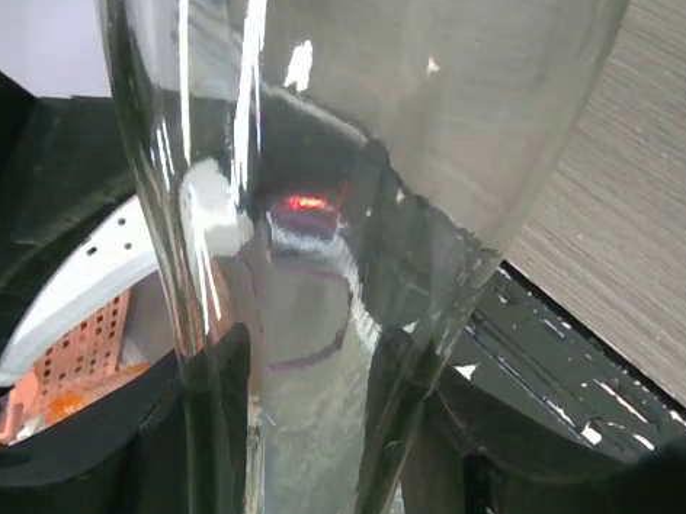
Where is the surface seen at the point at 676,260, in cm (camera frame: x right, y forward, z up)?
(19.4, 37.2, -0.2)

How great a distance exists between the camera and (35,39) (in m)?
0.63

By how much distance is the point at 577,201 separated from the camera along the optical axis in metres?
0.40

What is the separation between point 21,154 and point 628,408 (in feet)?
1.25

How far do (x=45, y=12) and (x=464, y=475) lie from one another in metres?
0.69

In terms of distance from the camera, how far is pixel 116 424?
8.3 cm

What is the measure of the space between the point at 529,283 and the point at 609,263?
5.7cm

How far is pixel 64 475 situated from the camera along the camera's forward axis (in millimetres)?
57

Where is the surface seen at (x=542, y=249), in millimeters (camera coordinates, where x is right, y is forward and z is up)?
(134, 427, 5)

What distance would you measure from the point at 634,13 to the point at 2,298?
1.141 feet

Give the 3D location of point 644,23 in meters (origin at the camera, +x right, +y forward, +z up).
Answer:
(0.166, 0.353, 0.129)

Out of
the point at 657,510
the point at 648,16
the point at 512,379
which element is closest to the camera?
the point at 657,510

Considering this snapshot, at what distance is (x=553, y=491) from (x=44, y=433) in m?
0.06

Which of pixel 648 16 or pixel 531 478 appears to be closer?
pixel 531 478

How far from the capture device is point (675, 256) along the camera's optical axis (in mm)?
372

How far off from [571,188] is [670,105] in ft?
0.24

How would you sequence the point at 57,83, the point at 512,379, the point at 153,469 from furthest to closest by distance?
the point at 57,83 > the point at 512,379 > the point at 153,469

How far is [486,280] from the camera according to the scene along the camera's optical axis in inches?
17.90

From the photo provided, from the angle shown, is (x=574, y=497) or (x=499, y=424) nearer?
(x=574, y=497)

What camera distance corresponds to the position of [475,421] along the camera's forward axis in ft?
0.29

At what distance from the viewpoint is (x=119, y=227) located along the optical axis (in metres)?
0.43

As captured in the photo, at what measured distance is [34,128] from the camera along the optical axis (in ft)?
0.71

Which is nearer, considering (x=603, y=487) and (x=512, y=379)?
(x=603, y=487)
